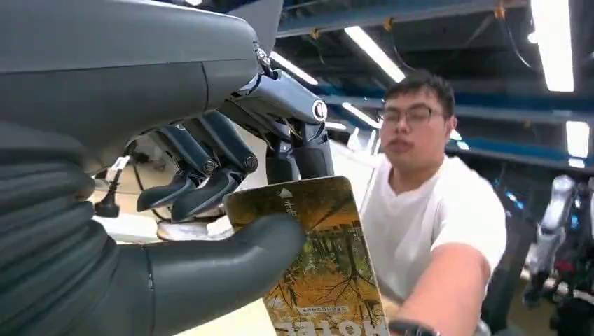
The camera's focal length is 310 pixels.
What's the distance to the surface at <358, 180> from the camera position? Round it.
59 cm
What's the distance to the surface at <347, 169> from the camera position? Round it.
56 cm
Now find how far the surface at <347, 169> is from the surface at <358, 180>. Round it.
4 cm
